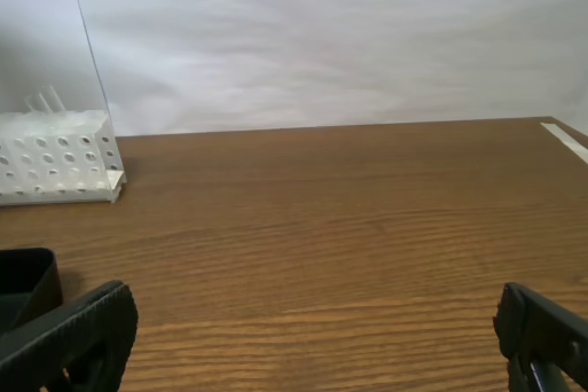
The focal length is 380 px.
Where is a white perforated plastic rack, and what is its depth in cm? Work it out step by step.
Position in the image: (32, 157)
Endpoints: (32, 112), (37, 202)
Apparent size = √((37 − 32)² + (202 − 112)²) = 90 px
Physical size ≈ 10.4 cm
Depth = focal length × physical size / apparent size = 380 × 10.4 / 90 = 43.9 cm
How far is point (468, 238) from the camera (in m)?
0.402
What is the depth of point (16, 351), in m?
0.064
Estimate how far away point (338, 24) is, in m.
0.562
